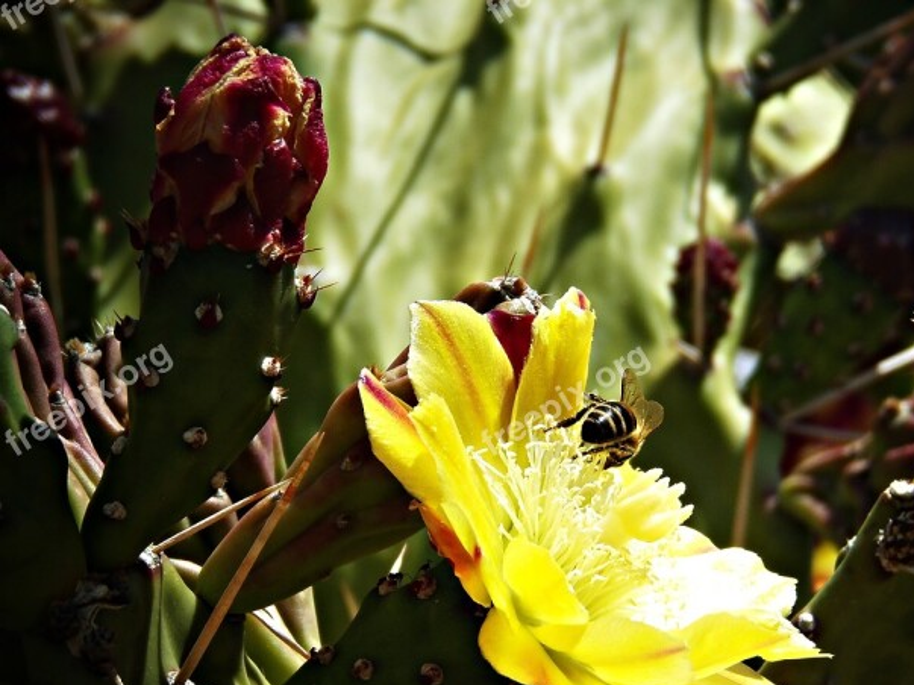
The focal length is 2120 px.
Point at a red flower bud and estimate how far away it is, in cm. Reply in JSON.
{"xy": [238, 156], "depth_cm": 26.3}
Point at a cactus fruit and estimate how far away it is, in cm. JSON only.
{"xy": [211, 285], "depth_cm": 26.9}
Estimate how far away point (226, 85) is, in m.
0.262
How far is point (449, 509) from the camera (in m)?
0.266
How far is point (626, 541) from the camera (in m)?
0.302
